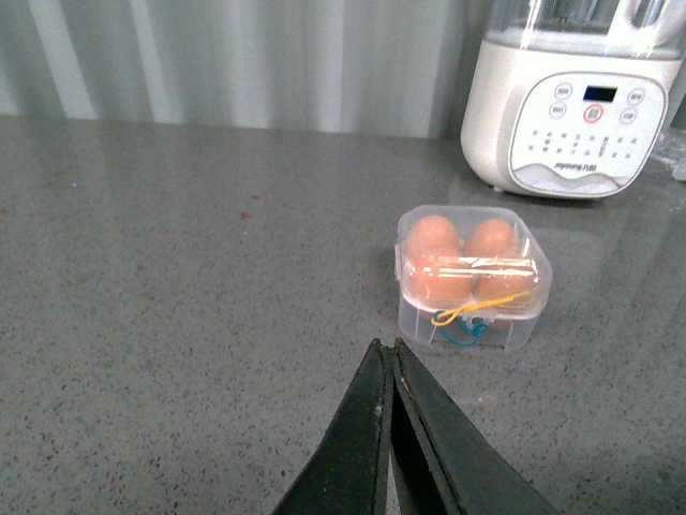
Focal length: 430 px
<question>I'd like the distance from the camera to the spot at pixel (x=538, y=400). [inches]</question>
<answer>10.2</answer>
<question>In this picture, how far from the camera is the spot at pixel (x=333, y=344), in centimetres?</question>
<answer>29.2</answer>
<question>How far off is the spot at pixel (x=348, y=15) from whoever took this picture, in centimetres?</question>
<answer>65.5</answer>
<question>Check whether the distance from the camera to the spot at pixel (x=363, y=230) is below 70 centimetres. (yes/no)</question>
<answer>Yes</answer>
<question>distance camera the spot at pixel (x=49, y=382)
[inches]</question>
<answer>10.0</answer>
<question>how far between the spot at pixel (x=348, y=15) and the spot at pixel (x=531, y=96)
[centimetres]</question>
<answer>35.3</answer>
